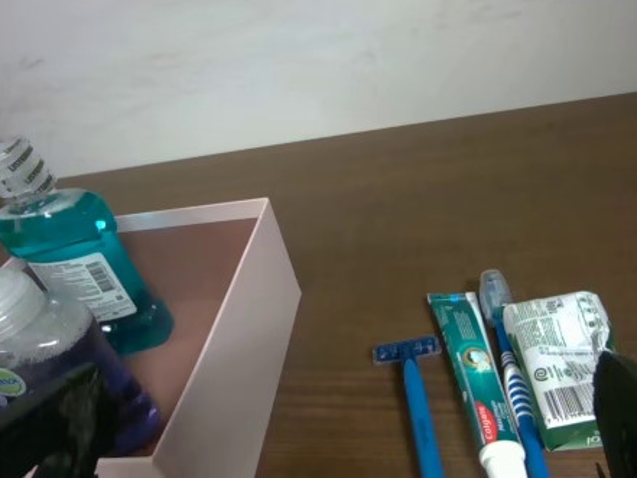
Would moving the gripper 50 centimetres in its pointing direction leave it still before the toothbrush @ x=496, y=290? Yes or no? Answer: no
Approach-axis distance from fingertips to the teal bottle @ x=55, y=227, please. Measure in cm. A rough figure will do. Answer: about 19 centimetres
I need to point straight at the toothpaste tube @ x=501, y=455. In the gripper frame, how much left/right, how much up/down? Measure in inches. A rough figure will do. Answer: right 3 inches / down 5 inches
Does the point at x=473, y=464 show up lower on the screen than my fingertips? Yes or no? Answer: yes
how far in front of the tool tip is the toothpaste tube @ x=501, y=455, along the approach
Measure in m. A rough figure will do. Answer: about 0.08 metres
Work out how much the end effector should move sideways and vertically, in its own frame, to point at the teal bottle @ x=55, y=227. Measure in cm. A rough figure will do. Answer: left 18 centimetres / down 6 centimetres
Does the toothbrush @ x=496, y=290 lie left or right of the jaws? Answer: right
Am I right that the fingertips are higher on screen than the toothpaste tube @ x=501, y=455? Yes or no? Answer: yes
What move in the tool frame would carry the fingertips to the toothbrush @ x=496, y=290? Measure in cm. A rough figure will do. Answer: right 11 centimetres / down 10 centimetres / forward 19 centimetres
